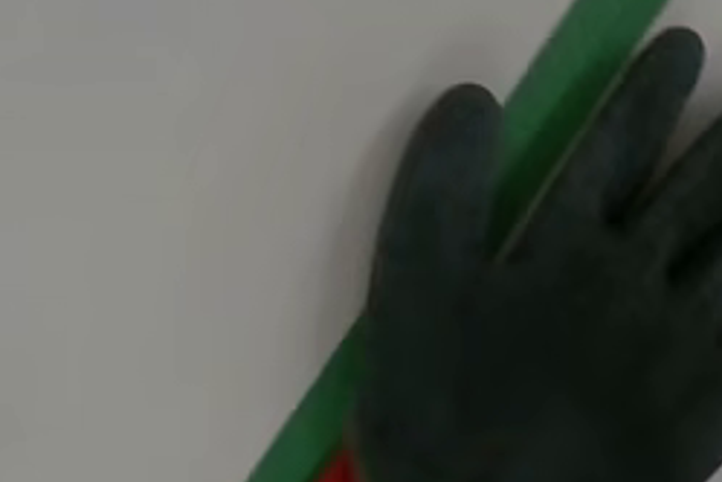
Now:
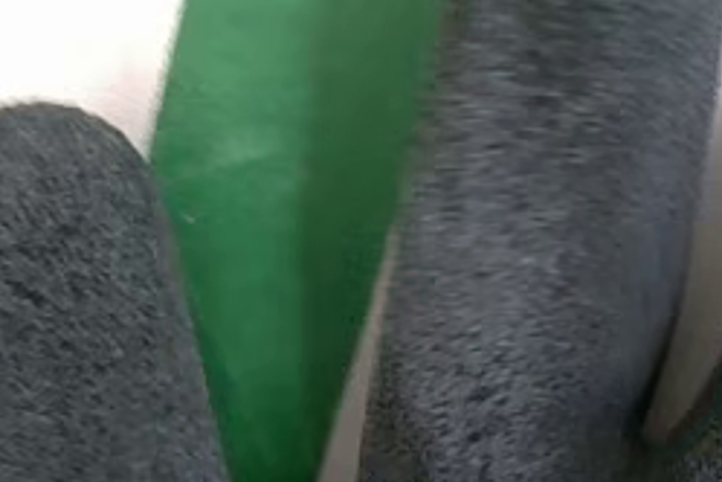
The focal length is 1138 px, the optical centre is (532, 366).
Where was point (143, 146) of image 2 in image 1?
[493, 117]
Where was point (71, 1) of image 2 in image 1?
[488, 73]
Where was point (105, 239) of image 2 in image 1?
[496, 127]
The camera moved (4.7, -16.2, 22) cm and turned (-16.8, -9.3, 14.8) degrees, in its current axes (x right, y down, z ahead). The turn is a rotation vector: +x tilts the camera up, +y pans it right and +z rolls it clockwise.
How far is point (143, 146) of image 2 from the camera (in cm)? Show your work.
Match in image 1: (493, 117)
Lens distortion: small
Without the rotation = (493, 117) rotated by (16.8, 9.3, -14.8) degrees = (567, -270)
Parallax in x = 567 - 143 = 424 px
Pixels from centre = 567 - 532 = 35 px
Depth = (focal length * move right - pixels from centre * move ahead) / parallax = (1138 * 4.7 - 35 * 22) / 424 = (5348.6 - 770) / 424 = 4578.6 / 424 = 10.8 cm
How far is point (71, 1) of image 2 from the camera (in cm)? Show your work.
Match in image 1: (488, 73)
Lens distortion: small
Without the rotation = (488, 73) rotated by (16.8, 9.3, -14.8) degrees = (548, -322)
Parallax in x = 548 - 71 = 477 px
Pixels from centre = 548 - 532 = 16 px
Depth = (focal length * move right - pixels from centre * move ahead) / parallax = (1138 * 4.7 - 16 * 22) / 477 = (5348.6 - 352) / 477 = 4996.6 / 477 = 10.5 cm
